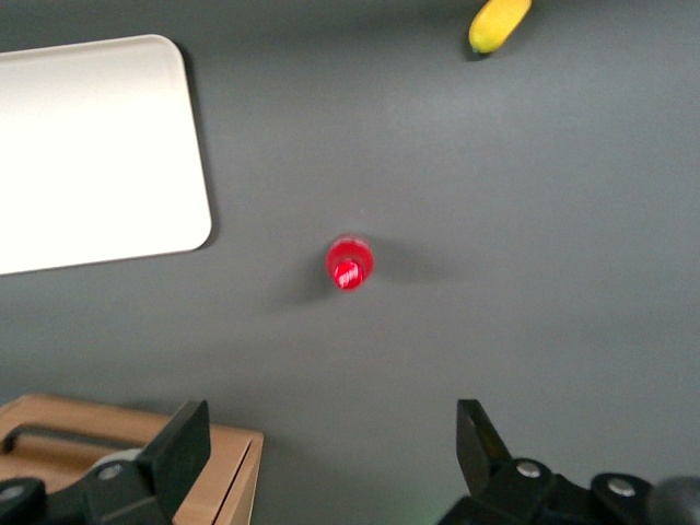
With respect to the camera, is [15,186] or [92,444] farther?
[15,186]

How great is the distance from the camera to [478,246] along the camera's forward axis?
564 millimetres

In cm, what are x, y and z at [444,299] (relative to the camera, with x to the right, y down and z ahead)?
(12.2, 4.9, 57.4)

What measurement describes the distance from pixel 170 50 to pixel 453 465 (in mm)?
678

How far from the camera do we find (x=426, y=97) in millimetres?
536

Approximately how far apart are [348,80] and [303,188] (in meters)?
0.148

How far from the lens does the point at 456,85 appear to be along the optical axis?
53.4 centimetres

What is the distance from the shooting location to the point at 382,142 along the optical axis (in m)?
0.543

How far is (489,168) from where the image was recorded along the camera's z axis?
21.66 inches

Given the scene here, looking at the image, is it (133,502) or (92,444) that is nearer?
(133,502)

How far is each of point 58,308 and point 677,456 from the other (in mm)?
905

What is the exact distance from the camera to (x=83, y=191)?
0.544 meters

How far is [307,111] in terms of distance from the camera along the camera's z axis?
53.5 cm

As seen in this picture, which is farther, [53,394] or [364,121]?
[53,394]

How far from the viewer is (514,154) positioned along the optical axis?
54.8cm

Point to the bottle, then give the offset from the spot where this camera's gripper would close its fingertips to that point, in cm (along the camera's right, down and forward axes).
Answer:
(350,263), offset (0.6, -5.3, 22.4)

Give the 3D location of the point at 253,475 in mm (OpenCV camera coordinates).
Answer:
(-131, 273, 539)

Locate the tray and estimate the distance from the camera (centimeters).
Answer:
(97, 154), 53.8 centimeters

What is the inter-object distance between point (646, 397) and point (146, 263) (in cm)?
72.6
